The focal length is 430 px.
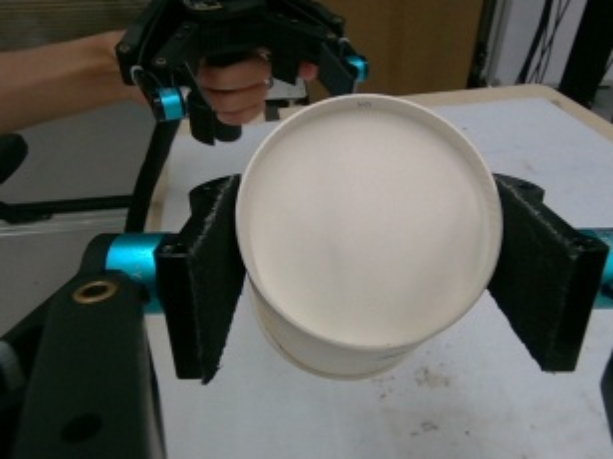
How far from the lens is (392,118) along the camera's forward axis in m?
0.099

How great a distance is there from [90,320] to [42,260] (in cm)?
150.8

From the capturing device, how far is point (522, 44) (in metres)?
1.929

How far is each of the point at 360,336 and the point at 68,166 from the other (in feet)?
6.325

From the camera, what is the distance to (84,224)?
1.494 meters

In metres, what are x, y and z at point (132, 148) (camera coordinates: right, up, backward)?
(-0.725, 0.339, -1.848)

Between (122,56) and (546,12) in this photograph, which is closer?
(122,56)

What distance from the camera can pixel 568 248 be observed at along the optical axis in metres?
0.073

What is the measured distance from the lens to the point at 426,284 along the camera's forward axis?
9.1 centimetres

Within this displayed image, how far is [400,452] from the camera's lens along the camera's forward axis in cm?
22.8

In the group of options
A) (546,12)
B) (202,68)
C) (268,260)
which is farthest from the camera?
(546,12)

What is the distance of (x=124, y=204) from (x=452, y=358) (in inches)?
57.52

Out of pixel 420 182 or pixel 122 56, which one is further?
pixel 122 56

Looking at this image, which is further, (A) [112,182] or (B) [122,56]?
(A) [112,182]

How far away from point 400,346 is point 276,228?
3.6 centimetres

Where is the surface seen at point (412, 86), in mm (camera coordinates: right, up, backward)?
(493, 663, -1994)

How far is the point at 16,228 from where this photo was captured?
1484mm

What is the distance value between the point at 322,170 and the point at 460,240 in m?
0.034

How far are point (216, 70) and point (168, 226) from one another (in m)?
0.160

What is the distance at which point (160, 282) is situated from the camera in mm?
77

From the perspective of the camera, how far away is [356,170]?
0.098 meters

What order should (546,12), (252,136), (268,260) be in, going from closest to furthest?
(268,260) → (252,136) → (546,12)

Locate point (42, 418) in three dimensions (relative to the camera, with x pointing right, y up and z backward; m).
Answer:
(-0.030, -0.022, -0.050)
